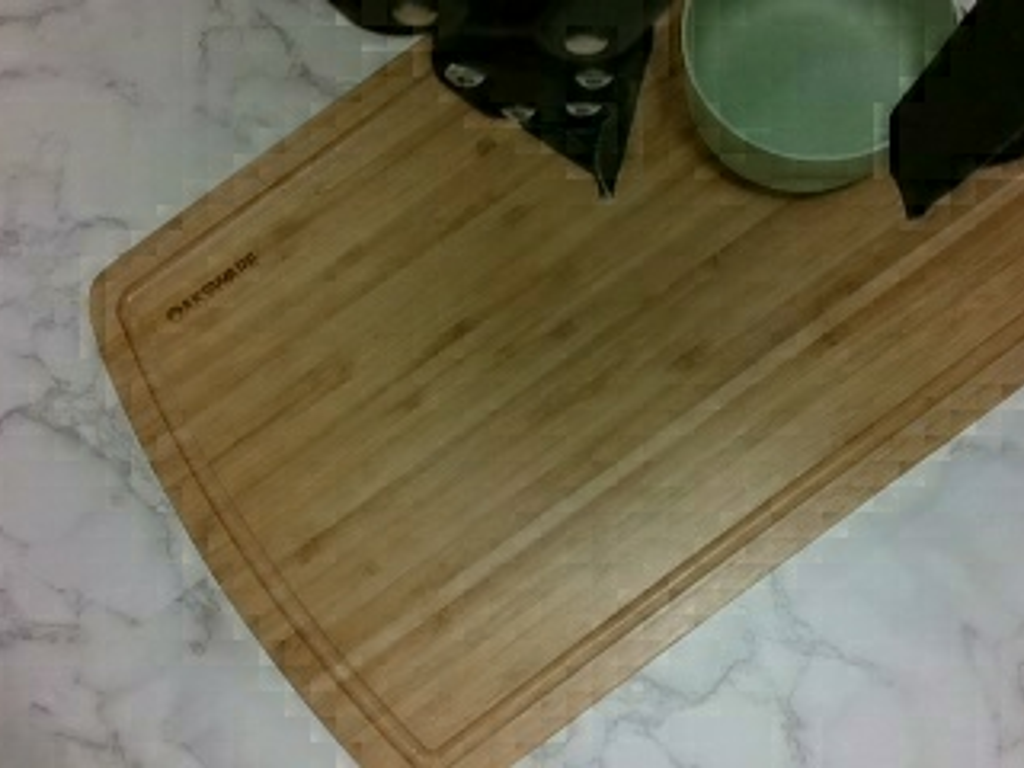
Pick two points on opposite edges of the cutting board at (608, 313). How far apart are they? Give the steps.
Actual size ≈ 30.2 cm
Endpoints: (413, 49), (788, 555)
Size in pixels = √((788 - 413)² + (555 - 49)²) = 630 px
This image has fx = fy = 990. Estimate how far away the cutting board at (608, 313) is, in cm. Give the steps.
Depth = focal length × actual size / size in pixels = 990 × 30.2 / 630 = 47.5 cm
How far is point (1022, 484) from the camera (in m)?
0.435
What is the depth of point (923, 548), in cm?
43.4
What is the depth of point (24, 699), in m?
0.456
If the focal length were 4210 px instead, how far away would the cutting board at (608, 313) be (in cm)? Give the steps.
Depth = focal length × actual size / size in pixels = 4210 × 30.2 / 630 = 201.8 cm
